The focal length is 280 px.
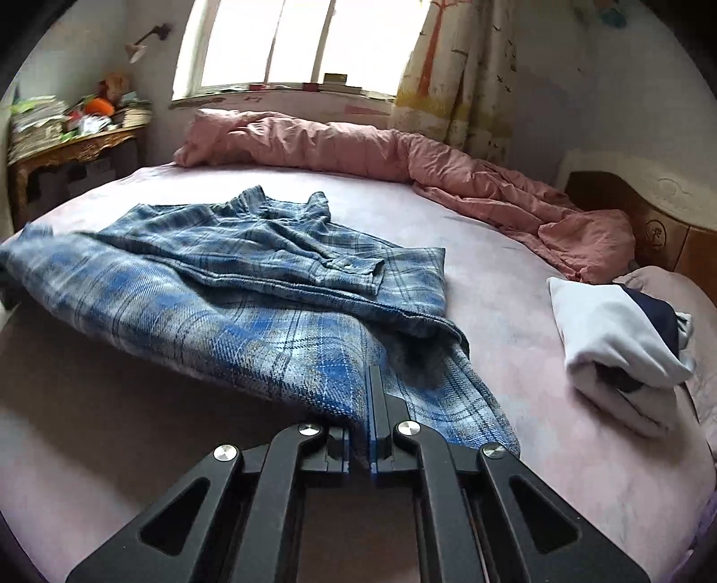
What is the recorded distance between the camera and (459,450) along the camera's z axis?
0.071 m

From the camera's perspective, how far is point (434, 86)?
84.3 centimetres

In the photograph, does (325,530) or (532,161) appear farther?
(532,161)

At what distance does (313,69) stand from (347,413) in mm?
1579

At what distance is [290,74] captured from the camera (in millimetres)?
1047

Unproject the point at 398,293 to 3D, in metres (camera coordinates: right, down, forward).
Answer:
(0.034, -0.008, 0.236)

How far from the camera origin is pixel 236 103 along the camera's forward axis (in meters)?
0.994

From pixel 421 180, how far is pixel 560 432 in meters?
0.848

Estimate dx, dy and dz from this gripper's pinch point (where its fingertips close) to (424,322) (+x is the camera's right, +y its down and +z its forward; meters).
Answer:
(0.041, -0.024, 0.044)

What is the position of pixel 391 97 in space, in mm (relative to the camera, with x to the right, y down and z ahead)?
(157, -956, 1024)

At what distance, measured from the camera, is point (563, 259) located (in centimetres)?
52.3

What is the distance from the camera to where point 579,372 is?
0.613 ft

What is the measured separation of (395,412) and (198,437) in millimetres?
112

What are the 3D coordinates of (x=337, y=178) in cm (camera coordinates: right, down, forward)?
(-6.7, -39.6, 81.7)

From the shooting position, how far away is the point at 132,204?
1.398ft

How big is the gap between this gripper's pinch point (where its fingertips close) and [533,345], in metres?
0.235

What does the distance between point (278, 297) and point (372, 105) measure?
4.024 ft

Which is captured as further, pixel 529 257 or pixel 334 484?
pixel 529 257

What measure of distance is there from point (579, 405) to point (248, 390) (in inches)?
10.58

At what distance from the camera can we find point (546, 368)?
0.226 meters

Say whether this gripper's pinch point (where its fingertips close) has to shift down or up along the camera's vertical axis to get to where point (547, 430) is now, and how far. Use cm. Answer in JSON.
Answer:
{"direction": "down", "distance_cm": 6.2}

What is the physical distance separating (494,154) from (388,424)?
1322mm

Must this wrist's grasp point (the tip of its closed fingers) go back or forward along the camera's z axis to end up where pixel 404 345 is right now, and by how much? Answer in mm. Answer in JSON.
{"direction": "forward", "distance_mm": 49}

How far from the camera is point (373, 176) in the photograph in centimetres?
91.3

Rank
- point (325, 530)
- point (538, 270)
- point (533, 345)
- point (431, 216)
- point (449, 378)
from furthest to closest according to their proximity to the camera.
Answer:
point (431, 216) > point (538, 270) > point (533, 345) > point (449, 378) > point (325, 530)

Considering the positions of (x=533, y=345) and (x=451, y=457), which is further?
(x=533, y=345)

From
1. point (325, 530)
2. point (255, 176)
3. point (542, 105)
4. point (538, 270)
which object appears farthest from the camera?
point (542, 105)
